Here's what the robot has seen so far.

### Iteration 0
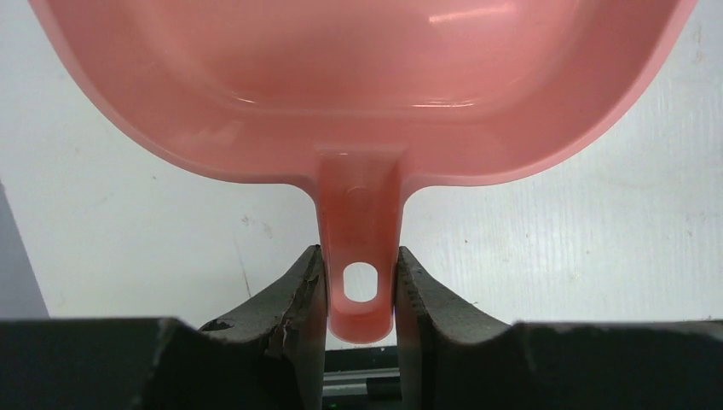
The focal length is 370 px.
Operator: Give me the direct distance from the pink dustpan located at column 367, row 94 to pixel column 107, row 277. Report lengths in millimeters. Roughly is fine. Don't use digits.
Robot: Three hundred forty-five millimetres
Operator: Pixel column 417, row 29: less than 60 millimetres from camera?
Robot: No
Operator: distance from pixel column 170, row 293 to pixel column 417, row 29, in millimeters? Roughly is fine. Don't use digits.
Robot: Three hundred twenty-four millimetres

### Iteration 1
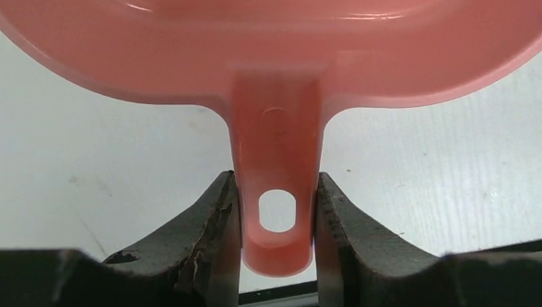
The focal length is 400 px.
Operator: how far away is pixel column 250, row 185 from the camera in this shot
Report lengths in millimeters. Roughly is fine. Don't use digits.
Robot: One hundred twenty-three millimetres
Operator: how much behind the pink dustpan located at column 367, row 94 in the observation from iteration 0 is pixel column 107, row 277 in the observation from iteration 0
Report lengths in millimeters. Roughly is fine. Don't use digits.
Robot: Two hundred twenty-seven millimetres
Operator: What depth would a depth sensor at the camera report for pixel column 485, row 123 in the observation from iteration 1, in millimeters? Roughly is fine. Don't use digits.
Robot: Two hundred nineteen millimetres

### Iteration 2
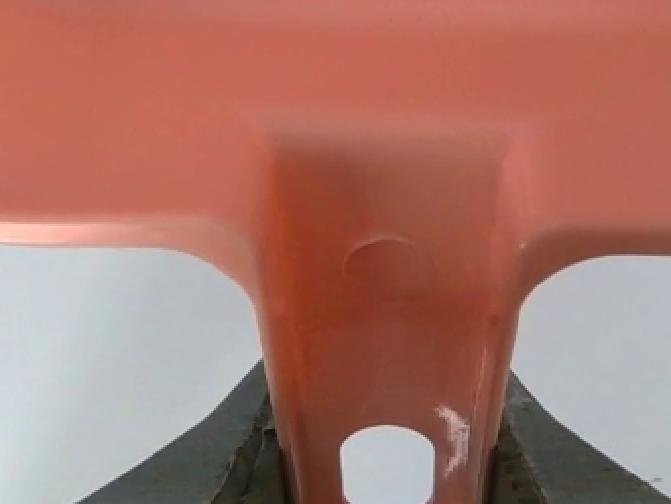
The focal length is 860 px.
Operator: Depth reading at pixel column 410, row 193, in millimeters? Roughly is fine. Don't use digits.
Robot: Ninety-one millimetres
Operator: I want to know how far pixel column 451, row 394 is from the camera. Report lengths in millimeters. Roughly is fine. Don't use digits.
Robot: One hundred millimetres
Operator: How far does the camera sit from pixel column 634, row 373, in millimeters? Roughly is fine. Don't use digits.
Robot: Three hundred ninety-three millimetres

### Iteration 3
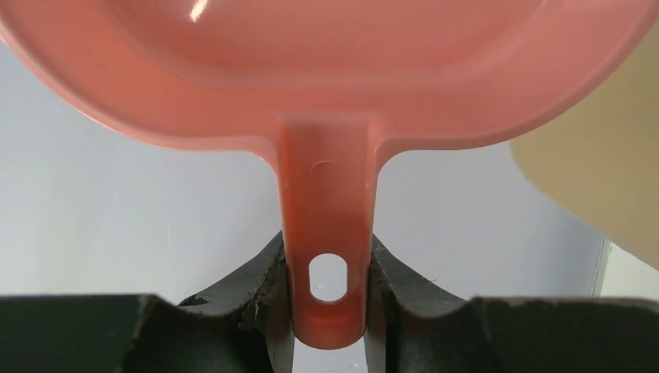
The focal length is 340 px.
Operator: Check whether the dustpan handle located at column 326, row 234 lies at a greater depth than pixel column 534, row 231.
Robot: No
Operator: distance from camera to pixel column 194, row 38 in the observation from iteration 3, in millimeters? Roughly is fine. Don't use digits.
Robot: One hundred three millimetres
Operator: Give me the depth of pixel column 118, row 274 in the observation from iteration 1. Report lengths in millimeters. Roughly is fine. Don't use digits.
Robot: Forty-three millimetres
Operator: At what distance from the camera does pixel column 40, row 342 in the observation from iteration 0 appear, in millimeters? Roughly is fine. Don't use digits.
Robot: Thirty-three millimetres
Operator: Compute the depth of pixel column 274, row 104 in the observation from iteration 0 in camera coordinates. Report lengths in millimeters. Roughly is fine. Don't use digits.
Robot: One hundred twelve millimetres
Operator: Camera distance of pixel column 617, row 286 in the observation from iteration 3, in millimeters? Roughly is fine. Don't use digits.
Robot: Four hundred fifteen millimetres
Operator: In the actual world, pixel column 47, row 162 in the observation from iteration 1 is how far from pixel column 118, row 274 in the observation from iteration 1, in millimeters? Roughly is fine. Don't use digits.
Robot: Two hundred fifty-seven millimetres
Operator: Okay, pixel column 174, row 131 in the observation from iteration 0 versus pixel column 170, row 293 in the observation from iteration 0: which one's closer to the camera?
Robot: Pixel column 174, row 131 in the observation from iteration 0
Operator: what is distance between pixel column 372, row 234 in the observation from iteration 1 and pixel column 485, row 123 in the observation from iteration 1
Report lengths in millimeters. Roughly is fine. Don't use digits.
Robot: One hundred sixty-seven millimetres
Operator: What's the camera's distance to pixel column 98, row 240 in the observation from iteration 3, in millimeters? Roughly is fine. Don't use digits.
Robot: Three hundred thirty-nine millimetres
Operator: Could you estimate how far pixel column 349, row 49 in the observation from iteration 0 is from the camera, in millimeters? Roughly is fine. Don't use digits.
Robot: One hundred eight millimetres
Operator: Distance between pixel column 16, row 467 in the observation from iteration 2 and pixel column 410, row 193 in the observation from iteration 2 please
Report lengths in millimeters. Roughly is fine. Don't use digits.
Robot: Three hundred seventeen millimetres
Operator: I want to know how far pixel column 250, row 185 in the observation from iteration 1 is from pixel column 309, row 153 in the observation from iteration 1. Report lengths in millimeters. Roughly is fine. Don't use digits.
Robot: Twenty-one millimetres
